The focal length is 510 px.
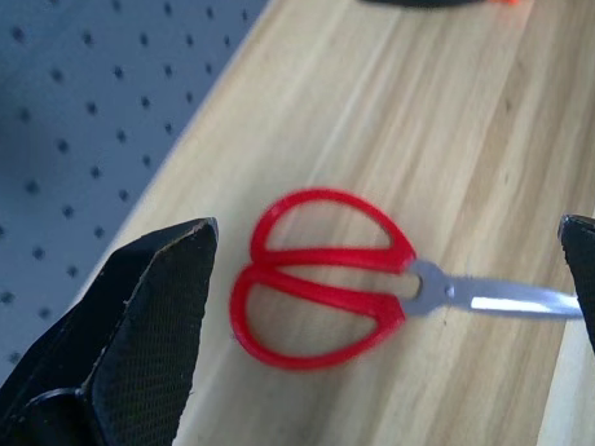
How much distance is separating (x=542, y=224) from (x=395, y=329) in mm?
81

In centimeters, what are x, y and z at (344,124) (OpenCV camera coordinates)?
(2.6, -5.5, 28.3)

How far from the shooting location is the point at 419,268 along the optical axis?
227mm

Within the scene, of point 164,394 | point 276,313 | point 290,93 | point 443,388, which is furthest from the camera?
point 290,93

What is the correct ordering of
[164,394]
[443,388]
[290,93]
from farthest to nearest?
[290,93], [443,388], [164,394]

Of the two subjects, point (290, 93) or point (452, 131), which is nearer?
point (452, 131)

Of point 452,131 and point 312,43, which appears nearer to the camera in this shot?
point 452,131

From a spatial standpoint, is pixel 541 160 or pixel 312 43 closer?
pixel 541 160

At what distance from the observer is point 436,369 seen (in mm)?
210

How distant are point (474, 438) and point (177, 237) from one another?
160mm

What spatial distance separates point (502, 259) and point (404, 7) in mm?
177

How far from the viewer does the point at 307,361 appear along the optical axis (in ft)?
0.745

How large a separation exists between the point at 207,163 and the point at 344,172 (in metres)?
0.084

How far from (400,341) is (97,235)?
0.192 meters

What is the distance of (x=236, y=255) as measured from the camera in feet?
0.878

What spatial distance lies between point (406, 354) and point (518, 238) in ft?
0.235

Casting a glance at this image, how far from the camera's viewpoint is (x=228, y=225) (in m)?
0.277

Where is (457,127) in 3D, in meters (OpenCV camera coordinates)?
(0.083, -0.050, 0.257)

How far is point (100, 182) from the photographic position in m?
0.305

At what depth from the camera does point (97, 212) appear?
0.310 meters

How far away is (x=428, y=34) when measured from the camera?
0.292 m

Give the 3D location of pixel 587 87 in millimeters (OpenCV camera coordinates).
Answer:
(146, -68, 242)

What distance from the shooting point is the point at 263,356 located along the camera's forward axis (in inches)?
9.18
